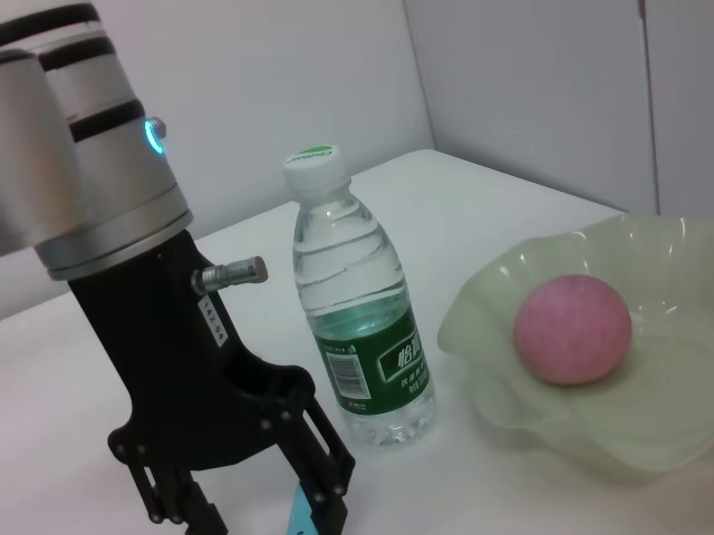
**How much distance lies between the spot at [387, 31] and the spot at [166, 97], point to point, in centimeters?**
It comes to 28.0 centimeters.

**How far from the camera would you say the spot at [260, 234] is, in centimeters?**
76.3 centimeters or so.

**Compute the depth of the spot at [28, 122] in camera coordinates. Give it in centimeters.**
Somewhere near 20.8 centimeters.

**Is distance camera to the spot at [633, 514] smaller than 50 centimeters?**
Yes.

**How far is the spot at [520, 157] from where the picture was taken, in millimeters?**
I'd estimate 725 millimeters.

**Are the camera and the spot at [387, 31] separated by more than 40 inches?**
No.

